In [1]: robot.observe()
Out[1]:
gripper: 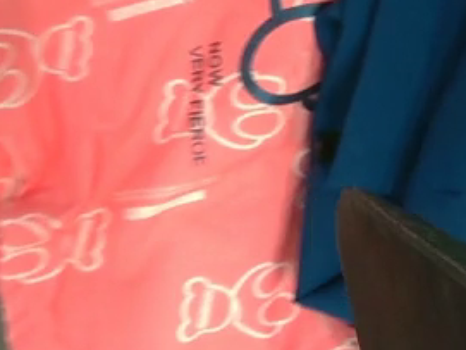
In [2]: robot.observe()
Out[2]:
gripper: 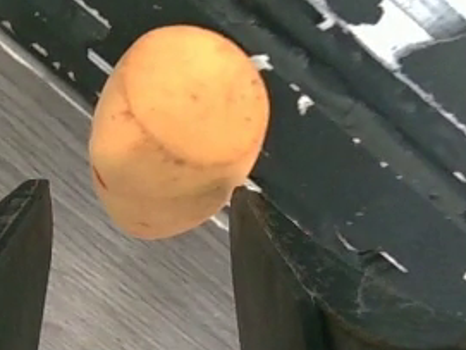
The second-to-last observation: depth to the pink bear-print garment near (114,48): 32.3 centimeters.
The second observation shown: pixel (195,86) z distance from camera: 14.7 centimeters.
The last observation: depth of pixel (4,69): 18.1 centimeters.
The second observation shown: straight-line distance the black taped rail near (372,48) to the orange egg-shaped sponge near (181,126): 5.5 centimeters.
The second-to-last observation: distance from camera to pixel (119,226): 33.8 centimeters.
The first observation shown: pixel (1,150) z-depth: 32.0 centimeters.
